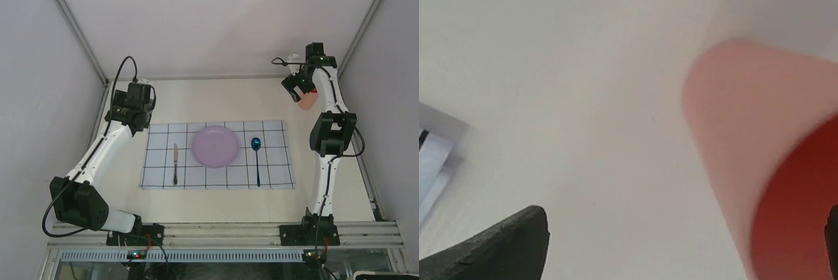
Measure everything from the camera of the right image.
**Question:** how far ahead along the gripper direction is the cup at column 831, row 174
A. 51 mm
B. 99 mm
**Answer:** A

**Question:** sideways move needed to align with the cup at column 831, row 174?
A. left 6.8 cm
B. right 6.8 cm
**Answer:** B

